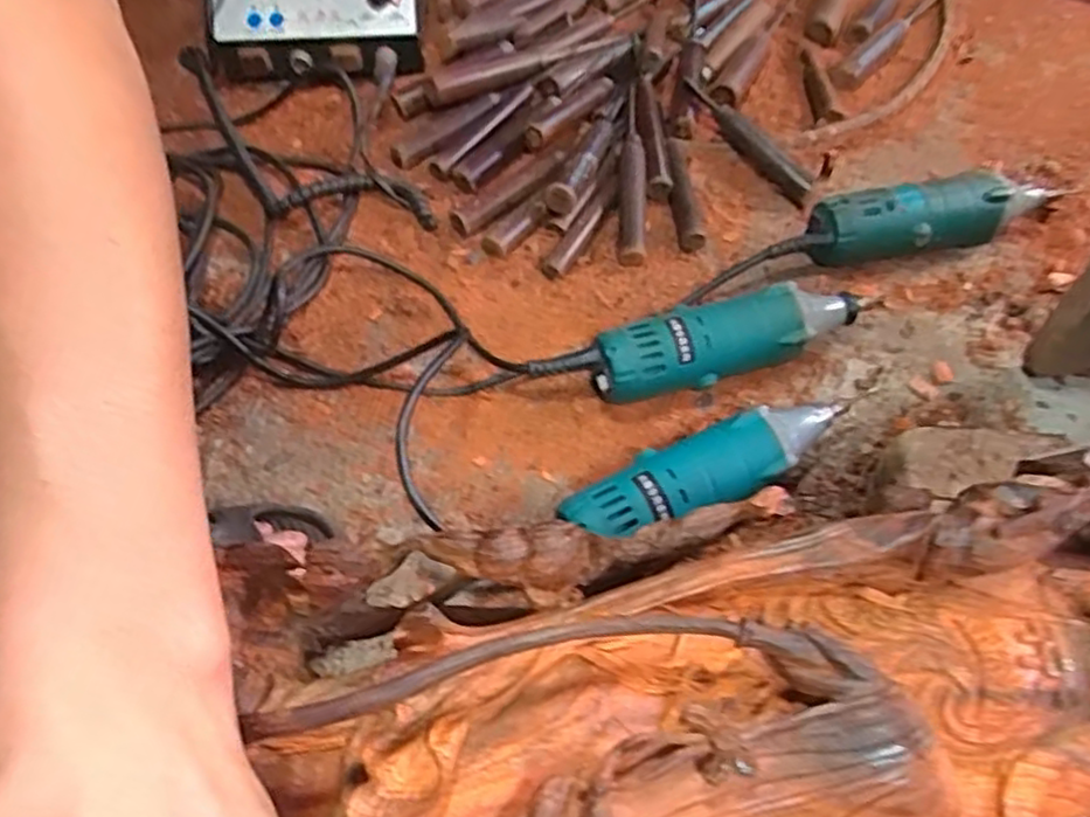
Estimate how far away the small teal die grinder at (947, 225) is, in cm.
60.9
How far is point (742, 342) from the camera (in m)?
0.52
